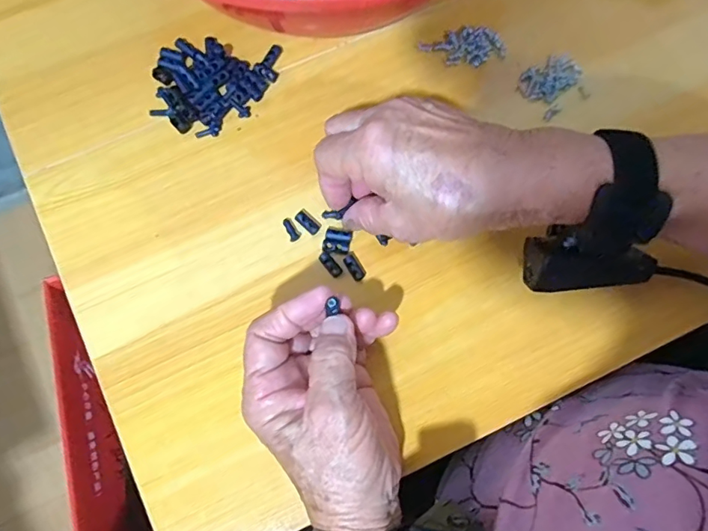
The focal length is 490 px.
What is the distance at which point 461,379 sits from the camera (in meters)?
0.334

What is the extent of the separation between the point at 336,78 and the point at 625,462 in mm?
311

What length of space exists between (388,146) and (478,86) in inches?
5.99

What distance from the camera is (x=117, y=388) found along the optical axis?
329 mm

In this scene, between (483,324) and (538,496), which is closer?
(538,496)

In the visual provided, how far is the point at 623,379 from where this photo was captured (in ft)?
1.154

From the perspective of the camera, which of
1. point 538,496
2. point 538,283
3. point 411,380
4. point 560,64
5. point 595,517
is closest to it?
point 595,517

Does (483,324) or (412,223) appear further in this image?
(483,324)

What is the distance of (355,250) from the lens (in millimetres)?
347

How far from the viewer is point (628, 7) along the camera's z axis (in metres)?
0.404

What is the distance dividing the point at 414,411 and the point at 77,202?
27.8 cm

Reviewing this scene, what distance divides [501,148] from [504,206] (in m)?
0.031

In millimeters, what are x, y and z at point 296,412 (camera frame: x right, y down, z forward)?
(-31, 79, 265)

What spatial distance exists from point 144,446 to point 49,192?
0.191 m

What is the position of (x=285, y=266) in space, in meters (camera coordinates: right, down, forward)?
(-0.048, 0.001, 0.345)

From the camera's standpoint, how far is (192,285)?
0.343 m

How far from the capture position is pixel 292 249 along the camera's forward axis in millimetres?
346

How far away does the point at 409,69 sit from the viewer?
1.227 ft

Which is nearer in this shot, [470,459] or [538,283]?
[538,283]

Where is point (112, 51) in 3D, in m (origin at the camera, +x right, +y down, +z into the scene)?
(-0.184, -0.164, 0.376)

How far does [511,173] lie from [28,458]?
90.3cm

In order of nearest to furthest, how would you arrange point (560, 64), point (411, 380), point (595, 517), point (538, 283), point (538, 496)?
point (595, 517) → point (538, 496) → point (538, 283) → point (411, 380) → point (560, 64)

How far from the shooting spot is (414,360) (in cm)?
33.8
